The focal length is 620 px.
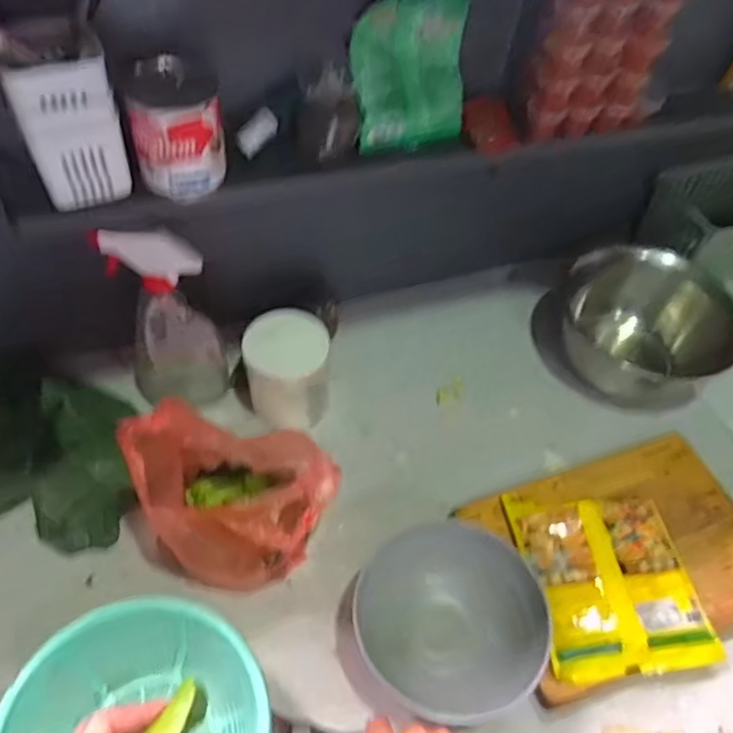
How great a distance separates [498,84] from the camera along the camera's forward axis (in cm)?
64.7

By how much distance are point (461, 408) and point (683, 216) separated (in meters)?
0.39

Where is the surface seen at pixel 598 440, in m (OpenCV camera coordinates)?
(0.265, 0.085, 0.706)

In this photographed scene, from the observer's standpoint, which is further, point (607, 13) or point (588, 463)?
point (588, 463)

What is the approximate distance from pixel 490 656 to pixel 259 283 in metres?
0.52

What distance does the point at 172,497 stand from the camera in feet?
1.68

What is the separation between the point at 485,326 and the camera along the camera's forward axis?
30.43 inches

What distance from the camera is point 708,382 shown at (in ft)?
2.41

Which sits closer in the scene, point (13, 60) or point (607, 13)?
point (13, 60)

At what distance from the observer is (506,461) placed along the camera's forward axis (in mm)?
695

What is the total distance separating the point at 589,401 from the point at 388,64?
43.6cm

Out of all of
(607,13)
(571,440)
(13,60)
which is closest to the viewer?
(13,60)

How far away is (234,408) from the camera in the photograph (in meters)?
0.76

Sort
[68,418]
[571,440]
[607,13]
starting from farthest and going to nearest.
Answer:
[571,440]
[68,418]
[607,13]

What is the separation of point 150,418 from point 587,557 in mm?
416

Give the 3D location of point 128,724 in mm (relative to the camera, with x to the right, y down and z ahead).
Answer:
(-150, 226, 381)

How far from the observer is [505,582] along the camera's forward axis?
0.54 m

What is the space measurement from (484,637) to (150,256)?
450mm

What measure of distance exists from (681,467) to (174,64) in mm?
627

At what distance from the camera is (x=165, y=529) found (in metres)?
0.48

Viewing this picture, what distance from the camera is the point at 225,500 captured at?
1.993 ft

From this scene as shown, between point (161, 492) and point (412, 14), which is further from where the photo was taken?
point (412, 14)

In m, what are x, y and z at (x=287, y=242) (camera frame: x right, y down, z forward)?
(-0.101, -0.158, 0.805)
